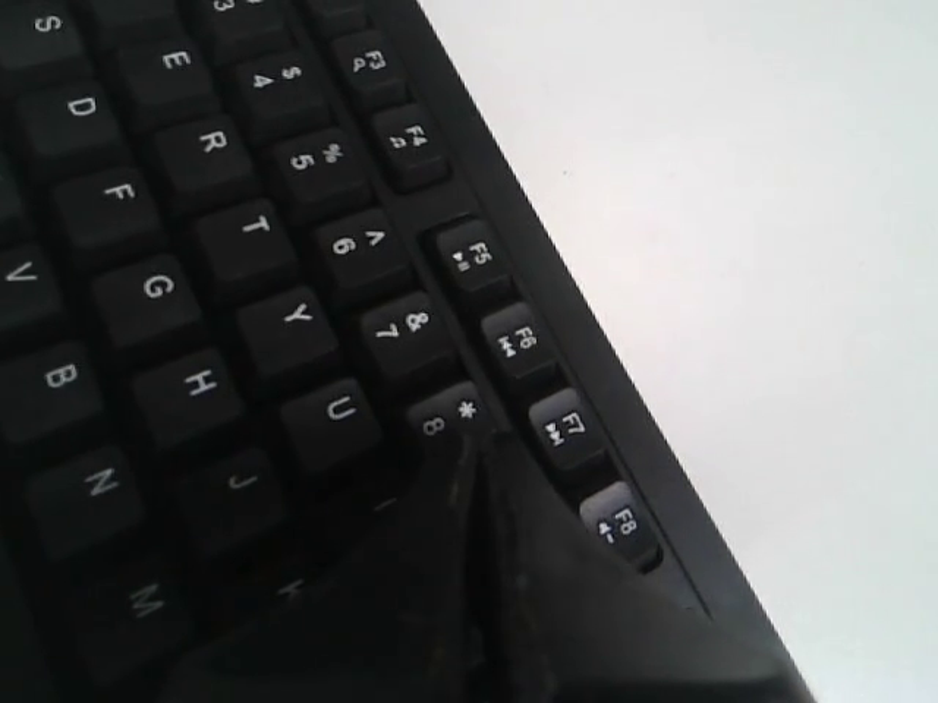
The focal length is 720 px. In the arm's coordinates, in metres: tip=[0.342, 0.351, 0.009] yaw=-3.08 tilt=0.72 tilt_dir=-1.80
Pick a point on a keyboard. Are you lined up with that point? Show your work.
Keyboard: pixel (282, 270)
Where the gripper would land, going straight down: (470, 525)
Offset right in the image ≈ -0.035 m
Offset up in the image ≈ 0.044 m
Image right, in the arm's axes = (cos(yaw), sin(yaw)) = (cos(-3.08), sin(-3.08)) = (-0.998, -0.062)
Image up, in the arm's axes = (-sin(yaw), cos(yaw)) = (0.062, -0.998)
Move = offset right × image right + offset up × image up = -0.035 × (-0.998, -0.062) + 0.044 × (0.062, -0.998) = (0.038, -0.042) m
Goal = tip + move = (0.342, 0.351) + (0.038, -0.042) = (0.380, 0.309) m
Length of the move = √(0.038² + (-0.042)²) = 0.057 m
Lined up (within 0.02 m)? 0.057 ≥ 0.02, so no
